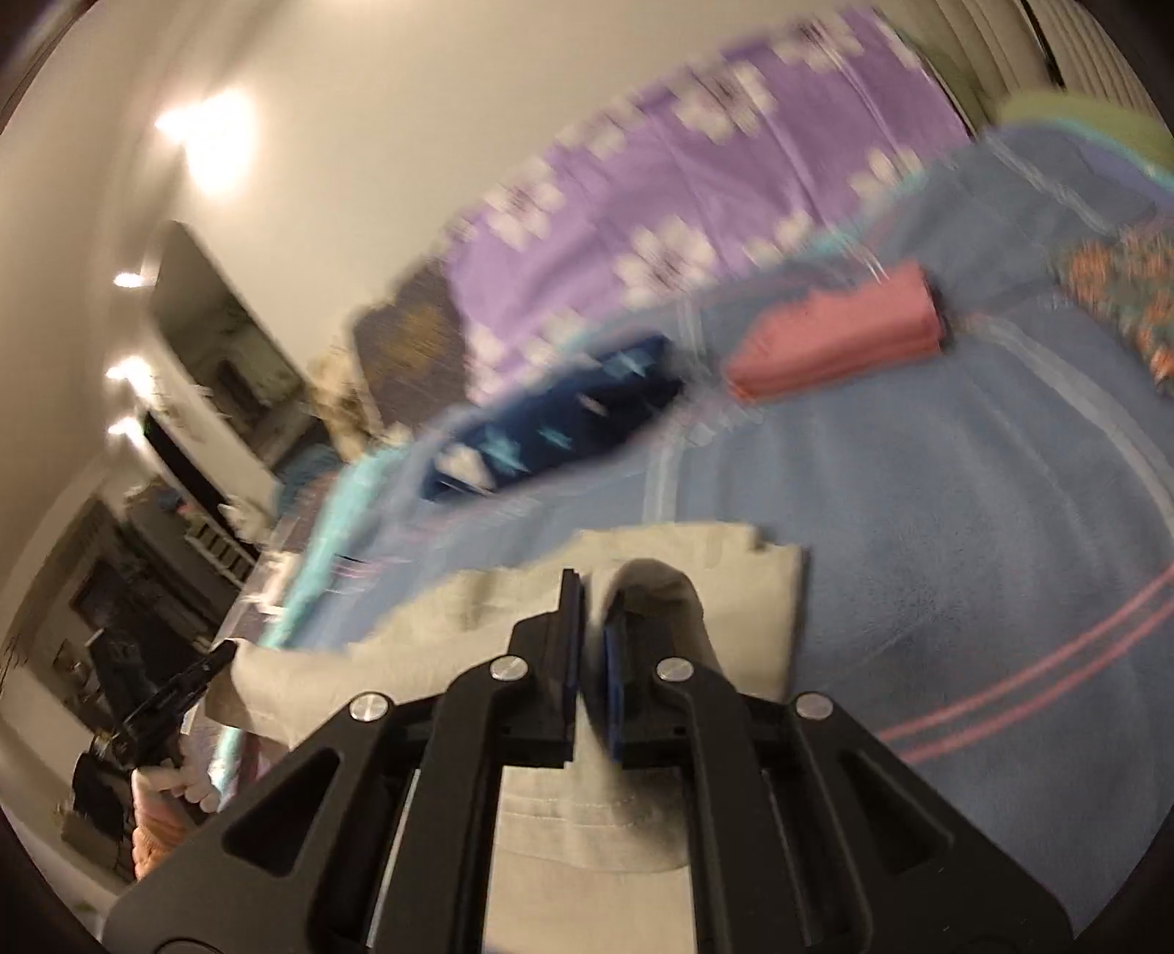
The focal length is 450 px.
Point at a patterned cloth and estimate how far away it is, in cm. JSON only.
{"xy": [605, 398], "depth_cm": 42.3}
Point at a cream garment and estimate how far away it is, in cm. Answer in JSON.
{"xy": [703, 568], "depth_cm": 24.6}
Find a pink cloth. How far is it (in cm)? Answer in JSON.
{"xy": [829, 336], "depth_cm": 31.7}
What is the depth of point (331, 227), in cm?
127.6
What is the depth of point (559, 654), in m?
0.09
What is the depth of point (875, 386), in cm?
27.3
